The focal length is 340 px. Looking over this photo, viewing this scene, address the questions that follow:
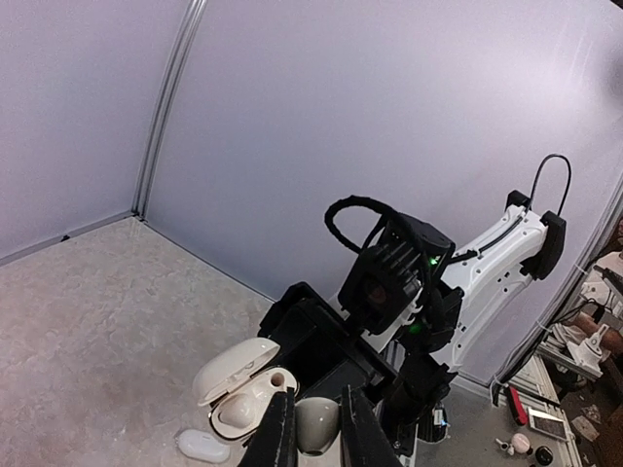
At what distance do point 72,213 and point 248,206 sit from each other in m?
0.415

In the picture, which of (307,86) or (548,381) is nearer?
(307,86)

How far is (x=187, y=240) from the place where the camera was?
85.7 centimetres

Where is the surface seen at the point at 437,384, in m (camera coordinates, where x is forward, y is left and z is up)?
(0.474, -0.193, -0.233)

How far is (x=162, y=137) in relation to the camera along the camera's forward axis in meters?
0.796

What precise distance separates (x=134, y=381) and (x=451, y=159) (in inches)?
25.96

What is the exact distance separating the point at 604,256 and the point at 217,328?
0.800 meters

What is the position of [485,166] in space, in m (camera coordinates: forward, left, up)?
(0.596, -0.331, 0.129)

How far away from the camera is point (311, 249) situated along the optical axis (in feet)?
2.479

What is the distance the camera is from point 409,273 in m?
0.164

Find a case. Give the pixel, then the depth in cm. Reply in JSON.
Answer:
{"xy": [234, 371], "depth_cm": 15.5}

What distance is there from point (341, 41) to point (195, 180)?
1.532 feet

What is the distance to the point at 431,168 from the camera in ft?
2.070

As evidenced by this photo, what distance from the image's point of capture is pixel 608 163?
506mm

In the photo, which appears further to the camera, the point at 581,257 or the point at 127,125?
the point at 127,125

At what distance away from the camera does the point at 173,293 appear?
62.1 cm

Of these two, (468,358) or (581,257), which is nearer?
(581,257)

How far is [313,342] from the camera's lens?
208 millimetres
